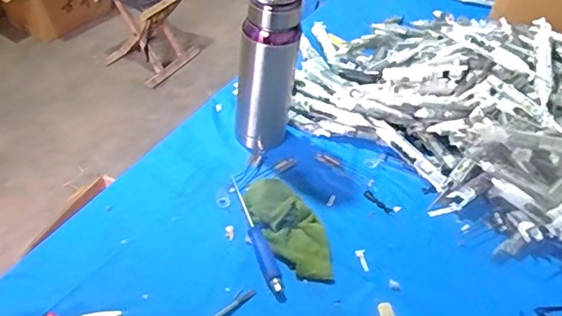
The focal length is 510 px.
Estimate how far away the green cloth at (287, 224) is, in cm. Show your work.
Edges: (259, 179), (326, 283)
Real size ≈ 15.9 cm
Size in pixels = √((326 - 259)² + (283 - 179)²) = 124 px
Distance from the camera = focal length · real size / size in pixels = 510 · 15.9 / 124 = 65.4 cm
